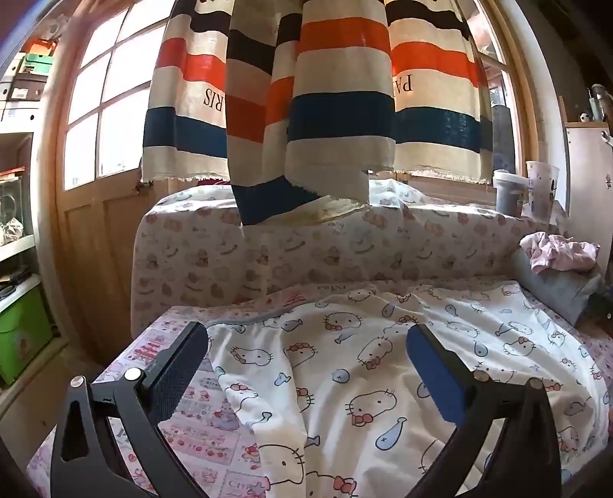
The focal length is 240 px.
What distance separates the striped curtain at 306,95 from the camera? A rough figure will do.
Somewhere near 25 centimetres.
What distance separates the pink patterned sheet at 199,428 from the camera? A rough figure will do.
Somewhere near 15 centimetres.
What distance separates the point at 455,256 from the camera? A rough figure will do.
Somewhere near 42 centimetres.
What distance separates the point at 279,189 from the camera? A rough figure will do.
Somewhere near 32 centimetres.
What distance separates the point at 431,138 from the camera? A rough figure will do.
Somewhere near 31 centimetres.
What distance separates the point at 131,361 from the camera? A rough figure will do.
Somewhere near 21 centimetres.
